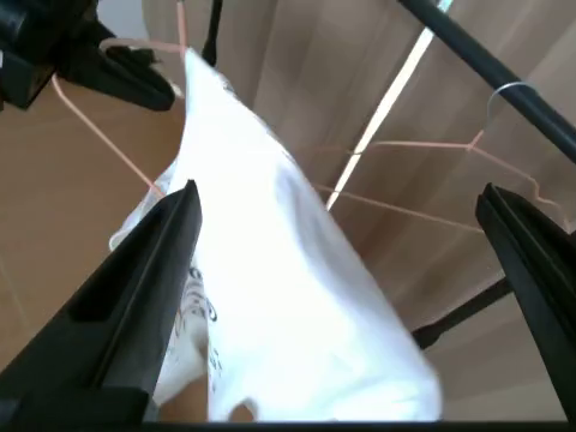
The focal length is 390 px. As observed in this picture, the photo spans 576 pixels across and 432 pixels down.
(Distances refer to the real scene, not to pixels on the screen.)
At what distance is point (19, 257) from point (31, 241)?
0.192 ft

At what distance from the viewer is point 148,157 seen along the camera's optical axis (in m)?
1.530

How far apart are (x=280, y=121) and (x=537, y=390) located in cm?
90.4

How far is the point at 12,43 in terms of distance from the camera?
34.9 cm

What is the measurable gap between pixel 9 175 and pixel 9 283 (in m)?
0.393

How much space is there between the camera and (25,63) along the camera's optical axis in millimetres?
359

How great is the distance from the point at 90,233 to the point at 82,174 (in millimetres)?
244

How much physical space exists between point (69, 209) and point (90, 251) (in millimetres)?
176

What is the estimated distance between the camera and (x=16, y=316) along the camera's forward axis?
113.5 centimetres

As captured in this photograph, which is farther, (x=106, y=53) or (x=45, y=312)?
(x=45, y=312)

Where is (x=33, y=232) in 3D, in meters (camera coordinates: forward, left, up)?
(1.268, 0.809, -0.052)

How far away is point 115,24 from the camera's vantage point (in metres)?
1.723

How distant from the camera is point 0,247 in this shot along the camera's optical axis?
47.93 inches

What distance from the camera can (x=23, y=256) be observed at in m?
1.223

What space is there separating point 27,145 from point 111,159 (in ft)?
0.901

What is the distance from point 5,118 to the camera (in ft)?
4.784

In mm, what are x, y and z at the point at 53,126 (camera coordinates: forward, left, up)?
(1491, 877, 335)

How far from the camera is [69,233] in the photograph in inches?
51.10

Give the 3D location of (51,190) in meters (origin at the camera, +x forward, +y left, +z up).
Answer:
(1.356, 0.805, 0.088)
